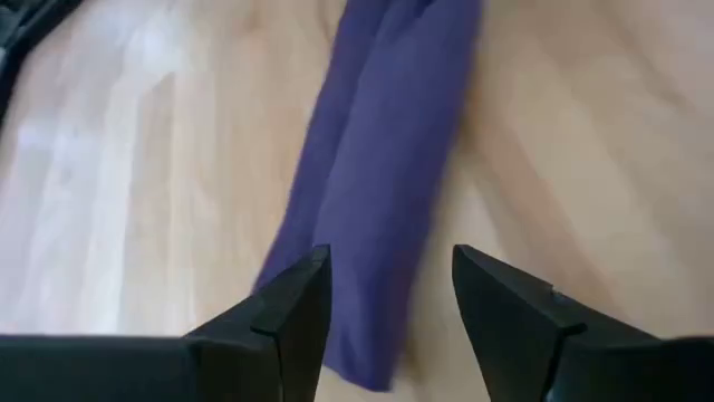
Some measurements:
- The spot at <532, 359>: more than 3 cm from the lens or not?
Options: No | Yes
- Yes
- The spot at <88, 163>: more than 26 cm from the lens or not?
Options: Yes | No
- Yes
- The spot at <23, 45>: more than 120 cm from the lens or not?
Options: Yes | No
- No
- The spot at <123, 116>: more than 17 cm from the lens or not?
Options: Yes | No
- Yes
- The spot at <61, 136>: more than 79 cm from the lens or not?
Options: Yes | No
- No
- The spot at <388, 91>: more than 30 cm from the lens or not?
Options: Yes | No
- No
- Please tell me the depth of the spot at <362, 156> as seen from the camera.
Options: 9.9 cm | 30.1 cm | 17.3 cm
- 17.3 cm
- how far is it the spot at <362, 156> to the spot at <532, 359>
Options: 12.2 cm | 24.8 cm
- 12.2 cm
